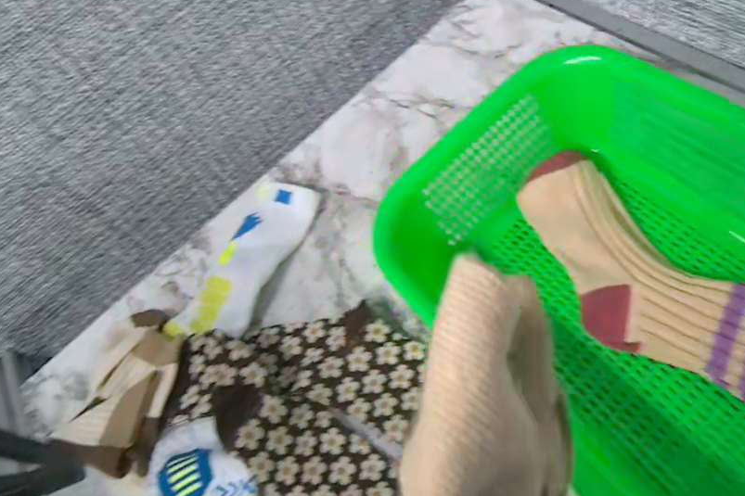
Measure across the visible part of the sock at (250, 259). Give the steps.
Actual size ≈ 17.0 cm
Edges: (204, 331), (298, 187)
Size in the image = √((298 - 204)² + (331 - 187)²) = 172 px
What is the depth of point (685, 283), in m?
0.473
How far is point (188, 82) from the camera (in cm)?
70.7
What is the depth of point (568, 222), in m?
0.526
